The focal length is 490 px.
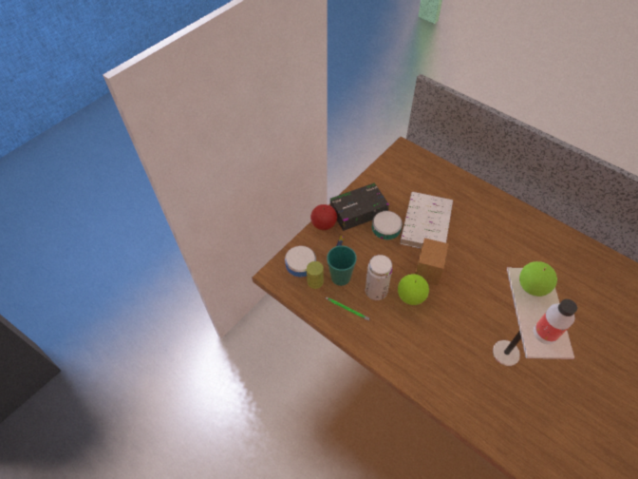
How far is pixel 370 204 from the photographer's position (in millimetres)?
1420

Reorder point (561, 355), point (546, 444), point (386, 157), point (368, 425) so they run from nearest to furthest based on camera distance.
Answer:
point (561, 355), point (546, 444), point (386, 157), point (368, 425)

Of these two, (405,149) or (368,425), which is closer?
(405,149)

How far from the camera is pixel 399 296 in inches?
50.11

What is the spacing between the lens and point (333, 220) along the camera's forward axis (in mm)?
1389

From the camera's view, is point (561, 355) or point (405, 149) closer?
point (561, 355)

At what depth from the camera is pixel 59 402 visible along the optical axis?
6.643ft

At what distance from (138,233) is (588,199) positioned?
6.677 feet

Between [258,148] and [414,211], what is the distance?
0.565 meters

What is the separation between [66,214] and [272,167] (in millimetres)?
1425

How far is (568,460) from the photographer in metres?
1.059

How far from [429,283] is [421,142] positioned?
1.968 feet

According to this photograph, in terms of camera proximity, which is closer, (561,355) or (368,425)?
(561,355)

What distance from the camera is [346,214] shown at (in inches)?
55.14

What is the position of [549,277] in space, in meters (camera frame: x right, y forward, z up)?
(0.467, 0.981, -0.076)

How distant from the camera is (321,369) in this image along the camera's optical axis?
208.5 cm

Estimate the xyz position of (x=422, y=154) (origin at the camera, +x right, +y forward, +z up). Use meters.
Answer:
(0.339, 1.602, 0.280)

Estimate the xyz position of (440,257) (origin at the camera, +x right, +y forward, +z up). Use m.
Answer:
(0.315, 1.265, -0.046)

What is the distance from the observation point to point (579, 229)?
1.490 metres

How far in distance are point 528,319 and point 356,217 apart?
0.564 m

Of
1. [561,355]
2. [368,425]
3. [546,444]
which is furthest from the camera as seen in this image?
[368,425]

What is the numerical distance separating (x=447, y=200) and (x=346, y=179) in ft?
4.244

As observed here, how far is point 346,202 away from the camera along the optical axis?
1.425 metres
